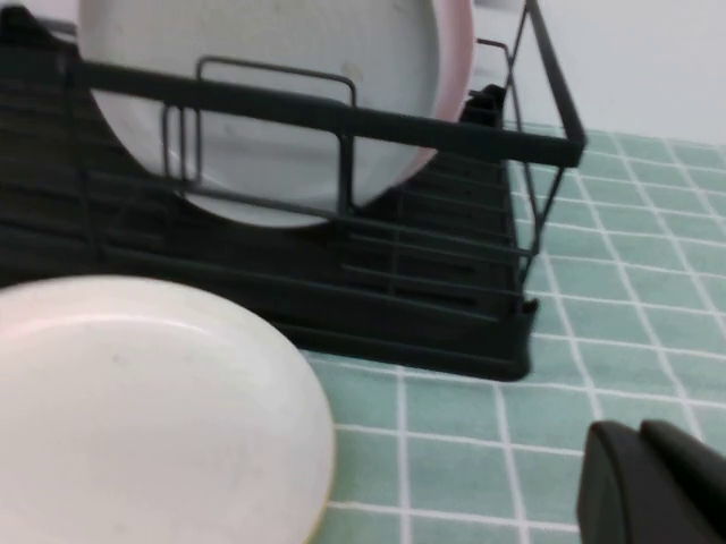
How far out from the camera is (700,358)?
363 millimetres

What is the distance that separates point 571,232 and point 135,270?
269 millimetres

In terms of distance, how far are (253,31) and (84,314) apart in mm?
176

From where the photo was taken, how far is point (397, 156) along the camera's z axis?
0.386 m

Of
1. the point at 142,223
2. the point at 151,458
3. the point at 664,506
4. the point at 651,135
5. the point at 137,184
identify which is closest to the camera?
the point at 664,506

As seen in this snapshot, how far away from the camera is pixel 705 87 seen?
53.9 cm

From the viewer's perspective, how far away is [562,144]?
0.874 feet

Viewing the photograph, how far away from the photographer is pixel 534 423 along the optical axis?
315mm

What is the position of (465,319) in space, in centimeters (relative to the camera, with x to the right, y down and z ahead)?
(5.5, 1.9, 33.5)

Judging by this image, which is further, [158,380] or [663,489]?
[158,380]

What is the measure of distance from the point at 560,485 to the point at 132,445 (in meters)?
0.178

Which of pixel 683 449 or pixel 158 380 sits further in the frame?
pixel 158 380

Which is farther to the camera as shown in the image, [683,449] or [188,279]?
[188,279]

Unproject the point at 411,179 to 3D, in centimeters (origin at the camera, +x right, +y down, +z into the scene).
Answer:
(3.8, -6.7, 45.1)

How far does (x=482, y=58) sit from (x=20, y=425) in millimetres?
410

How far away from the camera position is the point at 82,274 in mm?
345

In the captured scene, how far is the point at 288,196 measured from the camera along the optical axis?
0.407m

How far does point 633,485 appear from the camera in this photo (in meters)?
0.089

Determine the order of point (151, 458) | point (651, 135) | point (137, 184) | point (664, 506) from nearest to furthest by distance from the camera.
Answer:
point (664, 506) → point (151, 458) → point (137, 184) → point (651, 135)

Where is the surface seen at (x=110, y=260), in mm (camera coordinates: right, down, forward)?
(-124, -11, 352)

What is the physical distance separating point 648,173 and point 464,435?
312 millimetres

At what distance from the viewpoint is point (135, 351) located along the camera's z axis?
0.315 m

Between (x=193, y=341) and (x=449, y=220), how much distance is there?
18.0 cm
